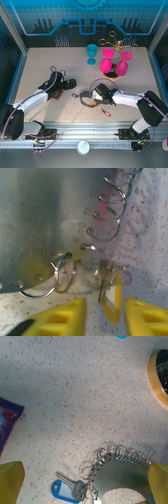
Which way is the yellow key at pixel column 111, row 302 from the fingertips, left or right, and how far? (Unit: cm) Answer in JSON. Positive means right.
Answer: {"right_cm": 0.5}
